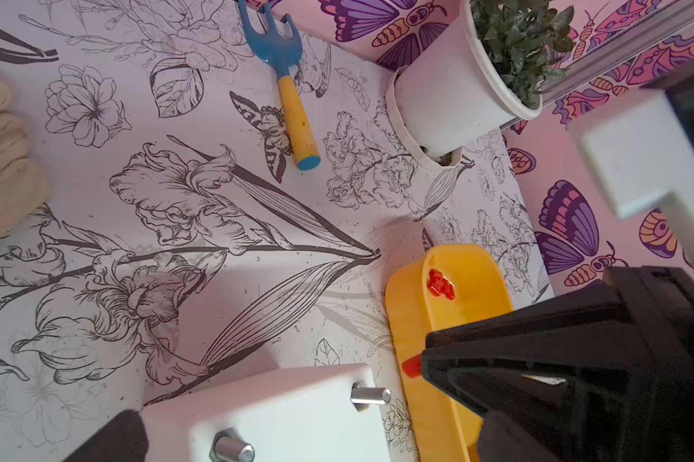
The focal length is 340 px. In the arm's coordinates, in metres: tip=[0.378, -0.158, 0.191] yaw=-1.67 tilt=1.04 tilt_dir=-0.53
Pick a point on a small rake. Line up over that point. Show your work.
Small rake: pixel (283, 76)
Where the gripper would land: (220, 423)
Offset right in the image ≈ 0.069 m
Offset up in the image ≈ 0.316 m
Image right, in the arm's axes = (cos(yaw), sin(yaw)) = (cos(-1.67), sin(-1.67)) = (-0.099, -0.995)
Image up, in the arm's axes = (-sin(yaw), cos(yaw)) = (0.995, -0.099)
Move = offset right × image right + offset up × image up = 0.069 × (-0.099, -0.995) + 0.316 × (0.995, -0.099) = (0.308, -0.100) m
Target = tip + move = (0.378, -0.158) + (0.308, -0.100) = (0.686, -0.258) m
Distance to move = √(0.308² + (-0.100)²) = 0.324 m
Already lined up (within 0.02 m)? 0.324 ≥ 0.02, so no
